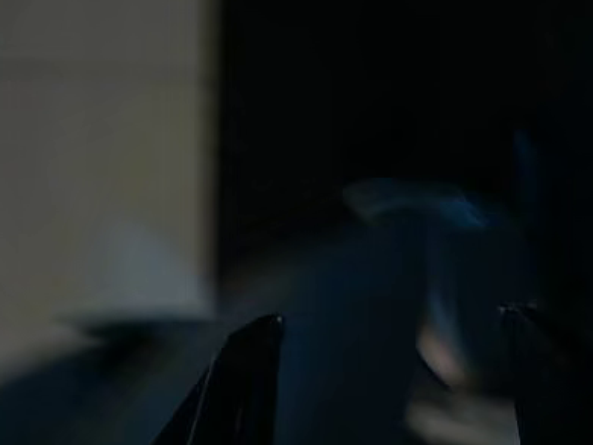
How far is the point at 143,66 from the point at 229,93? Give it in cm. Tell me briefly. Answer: Around 15.7 centimeters.
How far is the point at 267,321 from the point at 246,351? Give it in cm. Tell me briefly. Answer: Around 1.1 centimeters.
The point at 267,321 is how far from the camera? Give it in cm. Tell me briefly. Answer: About 10.6 centimeters from the camera.
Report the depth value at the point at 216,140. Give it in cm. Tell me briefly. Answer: Maybe 82.8 centimeters.
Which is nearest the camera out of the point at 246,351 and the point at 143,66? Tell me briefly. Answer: The point at 246,351 is the nearer one.
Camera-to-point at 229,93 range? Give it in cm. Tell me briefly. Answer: Its depth is about 81.4 centimeters.
